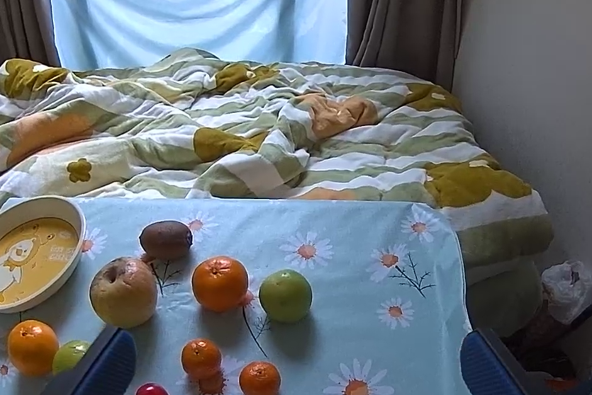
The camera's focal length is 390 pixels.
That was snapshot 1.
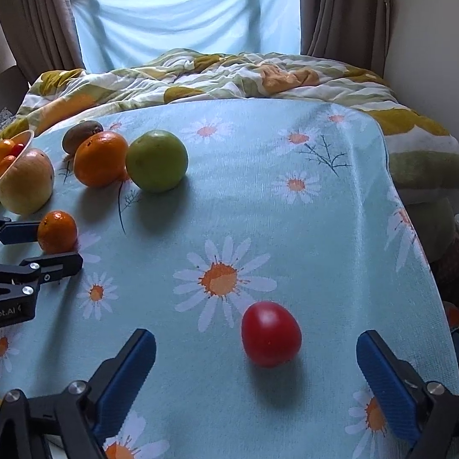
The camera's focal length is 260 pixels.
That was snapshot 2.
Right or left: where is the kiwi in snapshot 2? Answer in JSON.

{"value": "left"}

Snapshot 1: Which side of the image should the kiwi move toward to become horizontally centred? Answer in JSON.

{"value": "right"}

